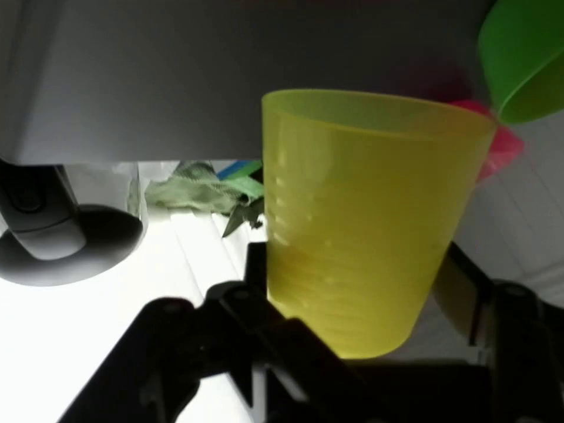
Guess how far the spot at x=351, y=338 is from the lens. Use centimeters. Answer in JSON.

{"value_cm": 14.1}

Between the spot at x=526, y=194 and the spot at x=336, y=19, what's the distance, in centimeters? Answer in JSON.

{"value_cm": 101.5}

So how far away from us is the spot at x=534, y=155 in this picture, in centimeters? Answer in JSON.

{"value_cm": 99.3}

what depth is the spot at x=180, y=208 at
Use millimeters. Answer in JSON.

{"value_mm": 760}

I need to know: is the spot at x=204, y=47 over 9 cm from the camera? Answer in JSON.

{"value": true}

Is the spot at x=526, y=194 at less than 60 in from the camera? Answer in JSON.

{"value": true}

